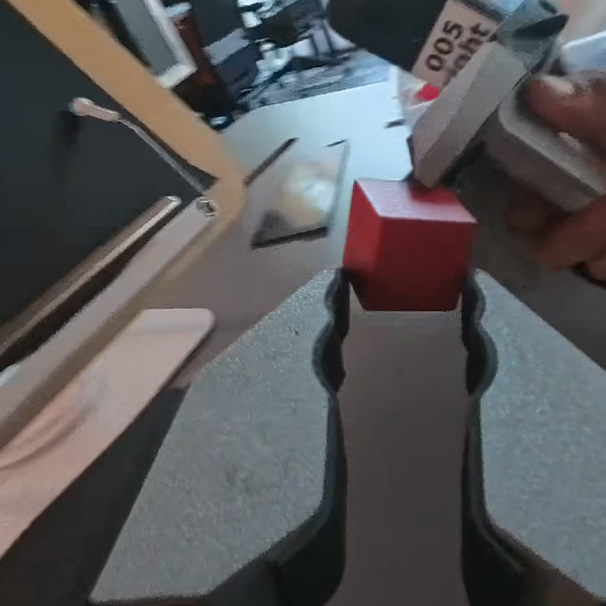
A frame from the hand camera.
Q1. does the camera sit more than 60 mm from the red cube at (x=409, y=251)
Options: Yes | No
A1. Yes

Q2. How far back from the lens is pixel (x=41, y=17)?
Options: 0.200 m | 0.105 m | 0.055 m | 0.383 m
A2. 0.383 m

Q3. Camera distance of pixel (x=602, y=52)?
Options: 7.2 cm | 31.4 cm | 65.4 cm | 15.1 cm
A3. 31.4 cm

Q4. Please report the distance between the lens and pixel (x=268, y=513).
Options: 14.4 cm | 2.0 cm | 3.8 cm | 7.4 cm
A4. 7.4 cm

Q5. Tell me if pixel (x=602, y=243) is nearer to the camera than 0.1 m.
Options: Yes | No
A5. No

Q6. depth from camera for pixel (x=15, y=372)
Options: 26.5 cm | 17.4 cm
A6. 26.5 cm

